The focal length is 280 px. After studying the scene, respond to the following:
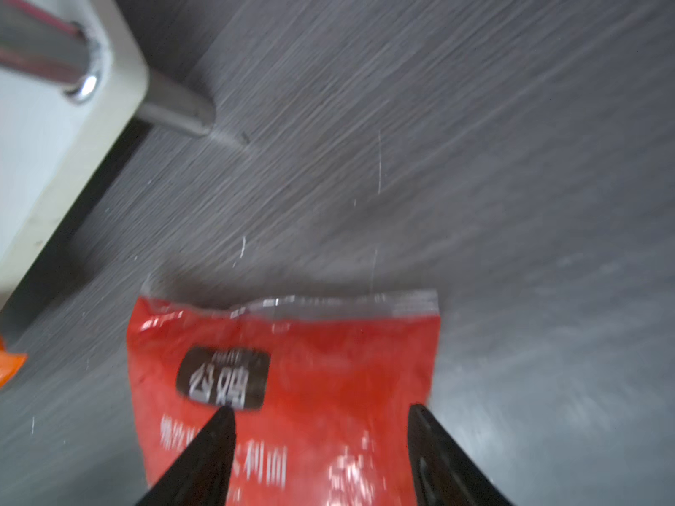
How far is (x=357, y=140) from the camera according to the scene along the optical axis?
14.2 cm

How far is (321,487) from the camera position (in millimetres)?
118

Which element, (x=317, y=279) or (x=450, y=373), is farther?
(x=317, y=279)

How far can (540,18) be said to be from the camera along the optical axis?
0.114 m

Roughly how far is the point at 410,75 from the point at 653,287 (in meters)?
0.120

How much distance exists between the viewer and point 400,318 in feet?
0.450

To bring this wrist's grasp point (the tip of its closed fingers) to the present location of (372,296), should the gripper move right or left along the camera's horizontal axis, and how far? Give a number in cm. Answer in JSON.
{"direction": "right", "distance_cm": 2.3}

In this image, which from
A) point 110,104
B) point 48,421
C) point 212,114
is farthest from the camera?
point 48,421

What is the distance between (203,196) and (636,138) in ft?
0.675

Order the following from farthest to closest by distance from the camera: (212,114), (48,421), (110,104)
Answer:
(48,421) → (212,114) → (110,104)

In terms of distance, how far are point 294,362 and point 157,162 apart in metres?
0.162

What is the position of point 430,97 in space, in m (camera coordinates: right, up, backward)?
(0.041, 0.065, -0.130)

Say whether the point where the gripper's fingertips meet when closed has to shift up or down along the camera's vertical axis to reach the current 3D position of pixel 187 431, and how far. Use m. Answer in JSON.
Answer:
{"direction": "down", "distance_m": 0.031}

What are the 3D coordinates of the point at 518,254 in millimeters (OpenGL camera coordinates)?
(75, -1, -122)

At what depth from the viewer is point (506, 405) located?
12.7 centimetres

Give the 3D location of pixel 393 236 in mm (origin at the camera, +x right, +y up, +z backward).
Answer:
(26, 7, -140)

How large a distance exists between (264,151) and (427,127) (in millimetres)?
88

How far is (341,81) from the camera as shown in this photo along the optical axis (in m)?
0.143

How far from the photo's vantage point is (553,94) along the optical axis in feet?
0.376

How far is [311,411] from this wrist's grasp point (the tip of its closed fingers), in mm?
31

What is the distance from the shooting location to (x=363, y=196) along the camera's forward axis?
0.470ft

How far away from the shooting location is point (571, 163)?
0.114m

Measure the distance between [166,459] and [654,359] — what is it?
0.702ft

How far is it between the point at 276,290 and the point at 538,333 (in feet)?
0.419

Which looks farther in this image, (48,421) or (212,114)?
(48,421)

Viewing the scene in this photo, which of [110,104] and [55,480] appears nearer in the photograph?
[110,104]

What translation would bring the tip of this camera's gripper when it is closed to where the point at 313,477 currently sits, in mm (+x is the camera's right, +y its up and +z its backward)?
(-4, -38, -25)
